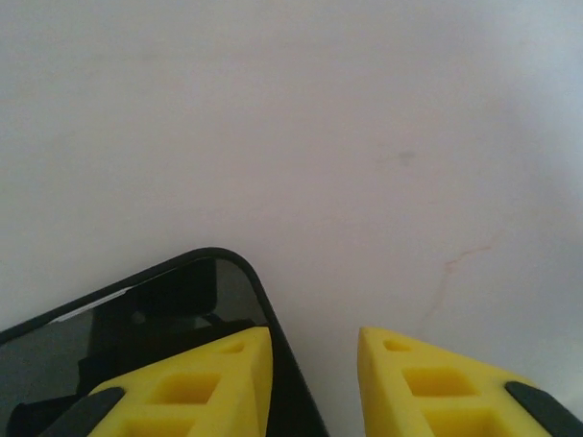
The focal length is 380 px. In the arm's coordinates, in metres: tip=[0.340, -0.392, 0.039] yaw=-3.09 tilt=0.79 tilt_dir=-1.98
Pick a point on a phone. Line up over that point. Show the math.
Phone: pixel (202, 297)
Where the gripper would land: (291, 340)
Error right in the picture ≈ -0.025 m
Error up in the picture ≈ 0.012 m
Picture right, in the arm's axes = (cos(yaw), sin(yaw)) = (cos(-3.09), sin(-3.09)) = (-0.999, -0.052)
Picture up, in the arm's axes = (-sin(yaw), cos(yaw)) = (0.052, -0.999)
Move = error right * picture right + error up * picture up = -0.025 * (-0.999, -0.052) + 0.012 * (0.052, -0.999) = (0.026, -0.011) m
New position = tip + move = (0.340, -0.392) + (0.026, -0.011) = (0.366, -0.403) m
Distance to move = sqrt(0.026^2 + (-0.011)^2) = 0.028 m
Lined up before the move (within 0.02 m)? 0.028 >= 0.02, so no
